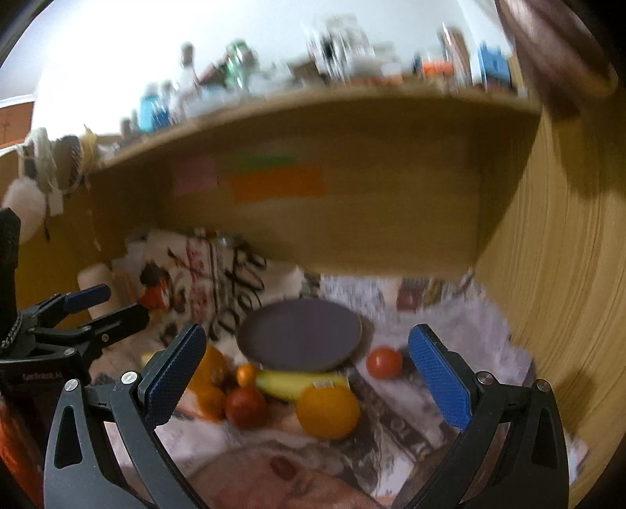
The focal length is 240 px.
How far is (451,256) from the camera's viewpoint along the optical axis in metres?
0.425

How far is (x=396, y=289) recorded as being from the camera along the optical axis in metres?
0.466

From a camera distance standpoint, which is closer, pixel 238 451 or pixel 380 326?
pixel 238 451

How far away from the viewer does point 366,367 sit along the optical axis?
0.280 m

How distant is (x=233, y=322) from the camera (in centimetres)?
41.6

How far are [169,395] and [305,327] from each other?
1.096 feet

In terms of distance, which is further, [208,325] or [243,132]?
[208,325]

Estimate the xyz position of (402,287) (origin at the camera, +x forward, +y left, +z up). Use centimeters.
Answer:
(46.4, -19.4, -5.8)

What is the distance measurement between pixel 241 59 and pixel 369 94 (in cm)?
26.3

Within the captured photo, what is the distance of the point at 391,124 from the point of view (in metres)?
0.364

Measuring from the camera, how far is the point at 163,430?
0.618 feet

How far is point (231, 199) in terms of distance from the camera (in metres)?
0.507

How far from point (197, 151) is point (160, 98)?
0.177 metres

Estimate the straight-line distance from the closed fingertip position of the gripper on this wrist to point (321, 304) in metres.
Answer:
0.308

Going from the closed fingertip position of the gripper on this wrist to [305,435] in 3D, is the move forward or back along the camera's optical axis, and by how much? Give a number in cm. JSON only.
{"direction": "forward", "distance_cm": 7.2}

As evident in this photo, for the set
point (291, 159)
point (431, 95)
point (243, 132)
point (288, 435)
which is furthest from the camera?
point (291, 159)

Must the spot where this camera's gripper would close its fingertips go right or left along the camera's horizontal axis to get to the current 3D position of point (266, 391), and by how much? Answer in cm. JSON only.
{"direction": "left", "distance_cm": 4.8}

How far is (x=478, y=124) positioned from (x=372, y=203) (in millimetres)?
257

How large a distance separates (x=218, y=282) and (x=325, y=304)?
20.4 centimetres

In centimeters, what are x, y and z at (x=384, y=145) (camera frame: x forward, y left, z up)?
(39.0, -14.2, 20.6)

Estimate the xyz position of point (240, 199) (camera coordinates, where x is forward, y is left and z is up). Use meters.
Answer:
(0.501, 0.144, 0.131)

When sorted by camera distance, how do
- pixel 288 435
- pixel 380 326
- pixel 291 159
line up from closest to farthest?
pixel 288 435, pixel 380 326, pixel 291 159

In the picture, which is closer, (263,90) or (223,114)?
(223,114)

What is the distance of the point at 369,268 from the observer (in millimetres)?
484

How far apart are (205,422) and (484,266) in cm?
49.5

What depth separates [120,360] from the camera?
27.9 centimetres

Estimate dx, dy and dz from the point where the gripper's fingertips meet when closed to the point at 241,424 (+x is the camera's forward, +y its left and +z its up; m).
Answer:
(0.071, 0.069, -0.133)
